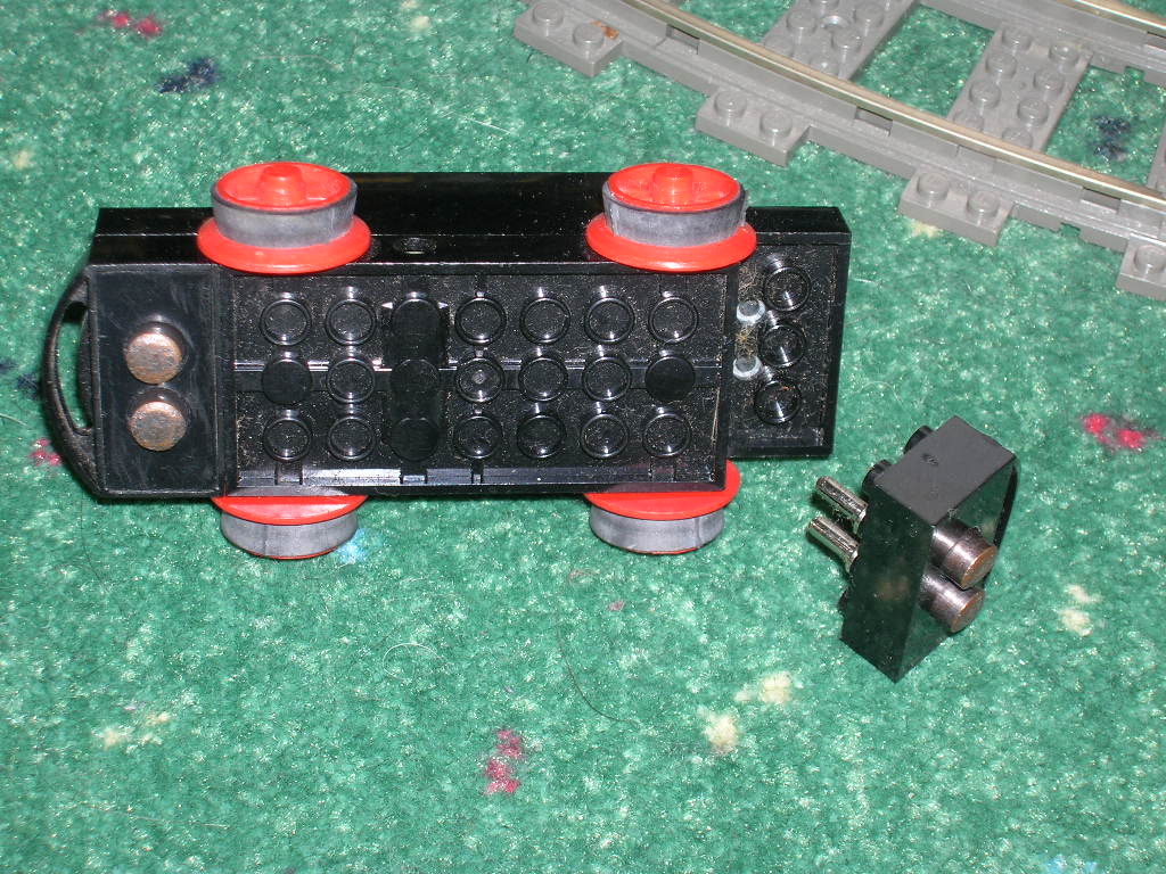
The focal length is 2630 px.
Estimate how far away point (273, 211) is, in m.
0.32
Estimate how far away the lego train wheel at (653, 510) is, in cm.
34.5
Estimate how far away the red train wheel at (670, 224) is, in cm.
32.6
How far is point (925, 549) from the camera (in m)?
0.33
